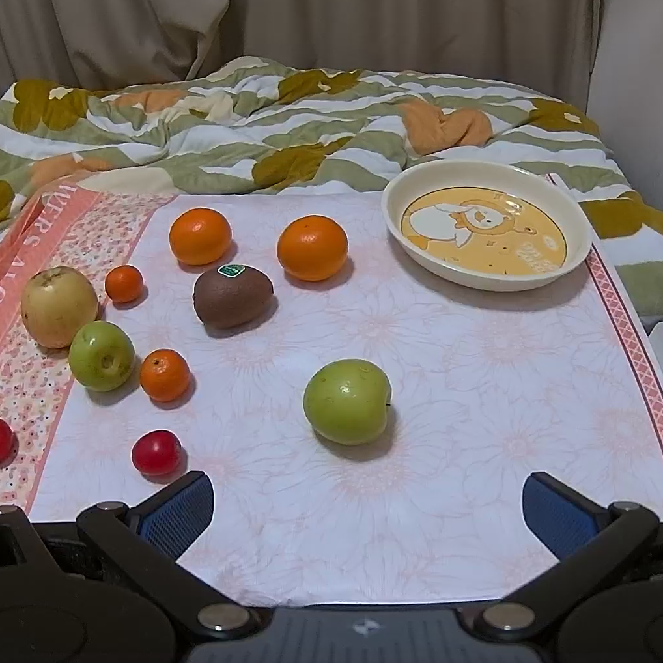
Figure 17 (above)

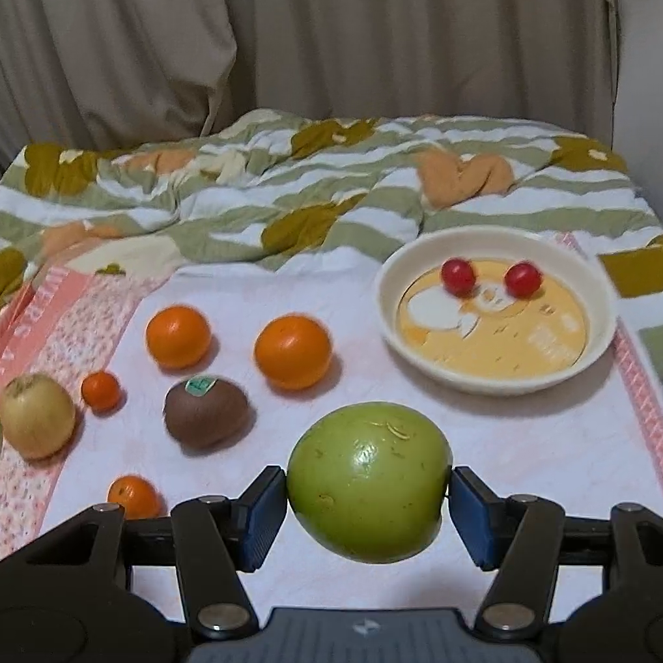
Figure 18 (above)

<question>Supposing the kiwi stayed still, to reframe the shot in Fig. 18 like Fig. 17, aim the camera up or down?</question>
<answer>down</answer>
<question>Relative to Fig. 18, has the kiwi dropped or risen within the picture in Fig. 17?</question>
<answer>risen</answer>
